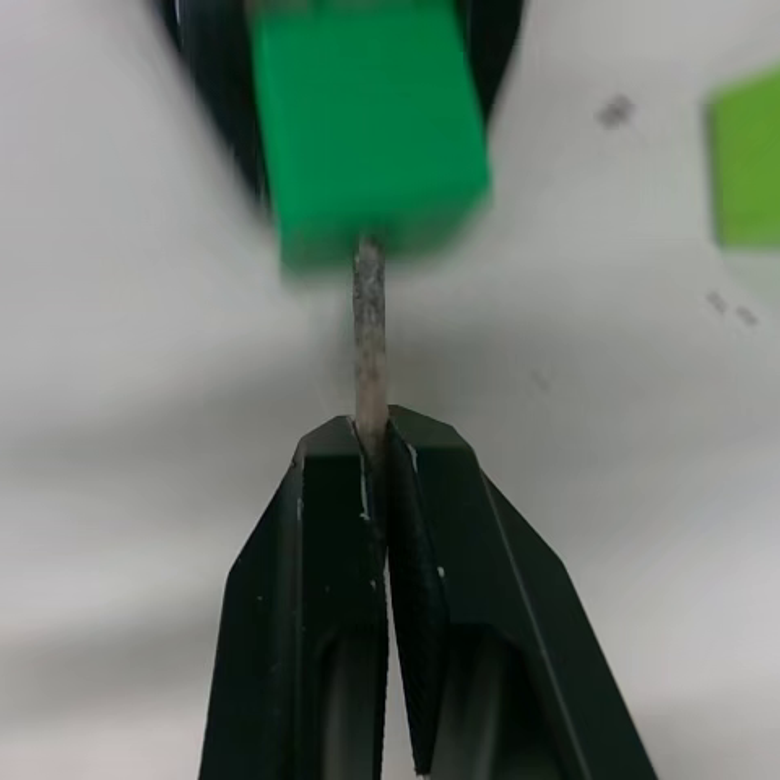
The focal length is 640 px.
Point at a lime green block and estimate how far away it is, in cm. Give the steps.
Position in the image: (366, 98)
Opposite edges: (263, 142), (478, 111)
Apparent span = sqrt((478 - 263)^2 + (142 - 111)^2) = 217 px
Real span: about 3.0 cm
Depth = focal length * real span / apparent span = 640 * 3.0 / 217 = 8.8 cm
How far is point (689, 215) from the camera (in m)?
0.116
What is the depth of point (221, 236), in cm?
10.6
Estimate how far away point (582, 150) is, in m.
0.114
